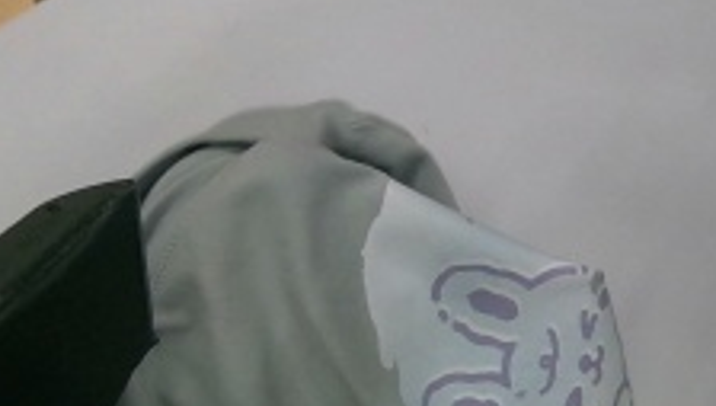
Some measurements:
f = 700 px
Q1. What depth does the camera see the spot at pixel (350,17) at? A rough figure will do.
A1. About 39cm.

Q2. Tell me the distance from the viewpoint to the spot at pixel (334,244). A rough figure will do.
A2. About 21cm.

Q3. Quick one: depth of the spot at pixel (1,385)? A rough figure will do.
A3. About 6cm.

